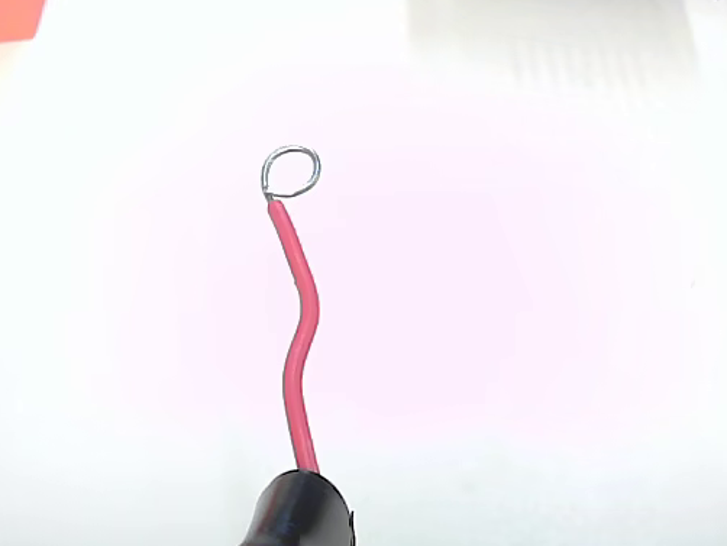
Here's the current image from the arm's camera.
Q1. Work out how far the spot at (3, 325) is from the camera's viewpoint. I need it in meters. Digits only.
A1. 0.253

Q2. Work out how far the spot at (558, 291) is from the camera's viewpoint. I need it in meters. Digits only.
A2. 0.253

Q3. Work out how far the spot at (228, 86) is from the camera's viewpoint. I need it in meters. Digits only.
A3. 0.286

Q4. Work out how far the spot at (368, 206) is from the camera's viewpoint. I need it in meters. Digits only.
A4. 0.265

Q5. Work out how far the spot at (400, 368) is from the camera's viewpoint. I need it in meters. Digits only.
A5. 0.245

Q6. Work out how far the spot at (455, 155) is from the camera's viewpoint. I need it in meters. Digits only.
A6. 0.272

